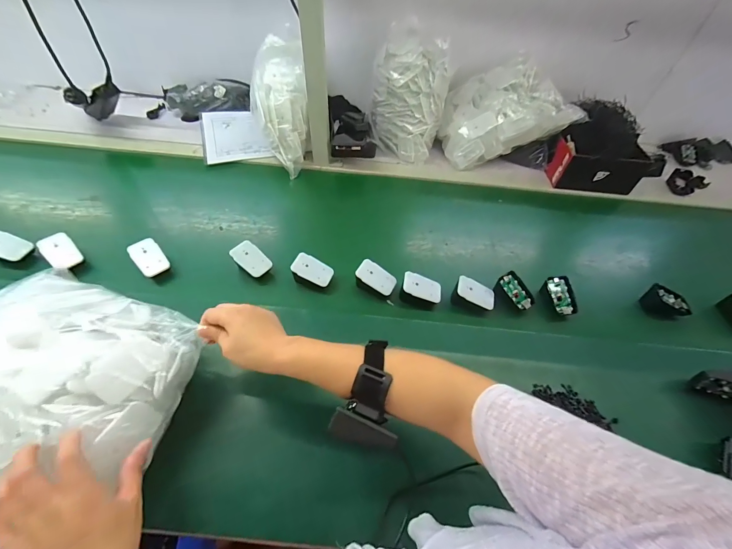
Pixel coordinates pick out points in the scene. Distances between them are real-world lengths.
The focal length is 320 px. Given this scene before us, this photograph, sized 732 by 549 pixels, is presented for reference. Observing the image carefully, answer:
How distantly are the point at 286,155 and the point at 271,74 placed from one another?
157 millimetres

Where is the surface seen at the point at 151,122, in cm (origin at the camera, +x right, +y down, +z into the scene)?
(-55.8, -39.6, 83.0)

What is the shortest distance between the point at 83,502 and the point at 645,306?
31.98 inches

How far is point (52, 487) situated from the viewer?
263mm

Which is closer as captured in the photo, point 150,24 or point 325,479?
point 325,479

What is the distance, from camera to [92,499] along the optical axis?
10.72 inches

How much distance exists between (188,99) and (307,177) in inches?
15.00

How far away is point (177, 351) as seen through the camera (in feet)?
1.248

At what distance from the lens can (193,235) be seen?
0.623 metres

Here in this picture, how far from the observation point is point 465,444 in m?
0.296

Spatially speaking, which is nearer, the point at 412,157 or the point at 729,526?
the point at 729,526

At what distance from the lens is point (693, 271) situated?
79.6 centimetres

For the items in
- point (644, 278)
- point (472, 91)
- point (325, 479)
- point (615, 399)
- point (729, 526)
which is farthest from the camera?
point (472, 91)

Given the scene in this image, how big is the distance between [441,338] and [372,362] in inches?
9.85

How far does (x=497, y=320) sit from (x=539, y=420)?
31.6cm

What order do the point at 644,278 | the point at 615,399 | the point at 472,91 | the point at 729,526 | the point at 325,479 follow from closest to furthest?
the point at 729,526 < the point at 325,479 < the point at 615,399 < the point at 644,278 < the point at 472,91

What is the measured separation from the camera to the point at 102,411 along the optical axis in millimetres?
332

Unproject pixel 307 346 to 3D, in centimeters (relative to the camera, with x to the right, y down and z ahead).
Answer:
(-6.1, 7.6, 33.7)

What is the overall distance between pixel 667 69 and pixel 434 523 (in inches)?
40.49

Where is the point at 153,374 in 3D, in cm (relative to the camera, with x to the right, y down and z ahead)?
(-23.9, 11.3, 36.0)

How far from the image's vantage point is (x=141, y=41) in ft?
2.754

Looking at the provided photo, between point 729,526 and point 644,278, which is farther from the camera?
point 644,278

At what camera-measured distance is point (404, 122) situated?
74.3 centimetres
